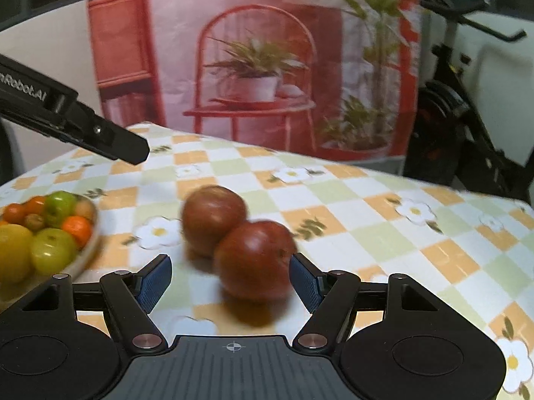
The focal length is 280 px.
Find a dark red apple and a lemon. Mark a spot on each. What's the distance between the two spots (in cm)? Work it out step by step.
Dark red apple: at (254, 253), depth ~ 18.4 cm
Lemon: at (7, 261), depth ~ 19.2 cm
Gap across the image ~ 22.2 cm
Depth gap = 19.2 - 18.4 = 0.8 cm
Distance = sqrt(gap across the image**2 + depth gap**2) = sqrt(22.2**2 + 0.8**2) = 22.2 cm
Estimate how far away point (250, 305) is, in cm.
20.6
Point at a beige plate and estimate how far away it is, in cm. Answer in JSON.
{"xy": [5, 294], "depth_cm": 20.1}
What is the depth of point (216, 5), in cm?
73.7
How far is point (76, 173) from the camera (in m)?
0.442
